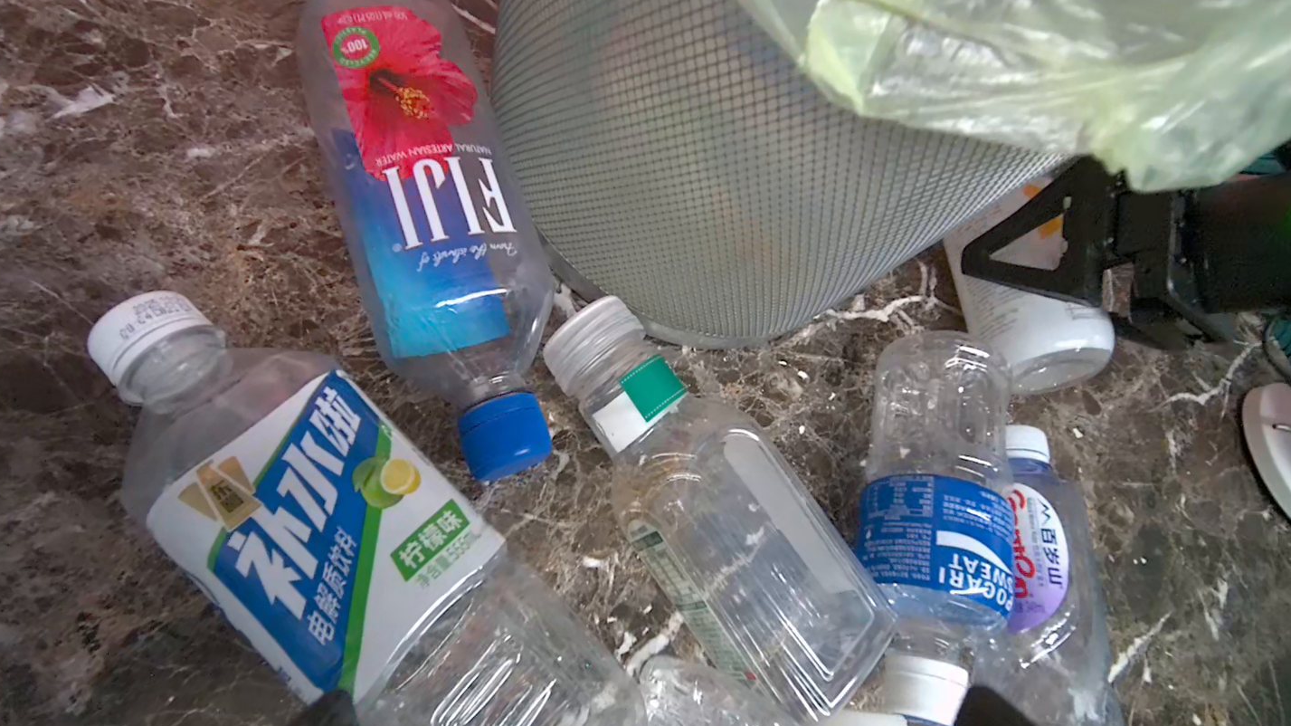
1. So in this shot, is the white-blue-green labelled bottle seen at x=346, y=558 right or left of the blue-labelled bottle seen at x=936, y=498?
left
2. Hey, can you tell me whether the blue-labelled bottle seen at x=936, y=498 is closer to the camera or farther from it than the white-blue-green labelled bottle seen at x=346, y=558?
farther
